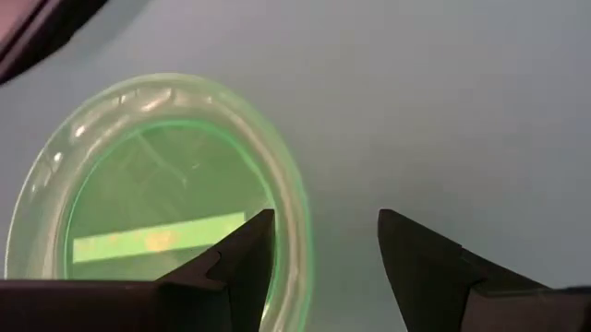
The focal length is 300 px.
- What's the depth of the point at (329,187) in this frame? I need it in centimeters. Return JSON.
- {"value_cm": 13.3}
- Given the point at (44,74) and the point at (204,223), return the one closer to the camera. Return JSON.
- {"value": "point at (204,223)"}
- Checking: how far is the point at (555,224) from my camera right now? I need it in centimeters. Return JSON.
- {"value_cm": 10.7}
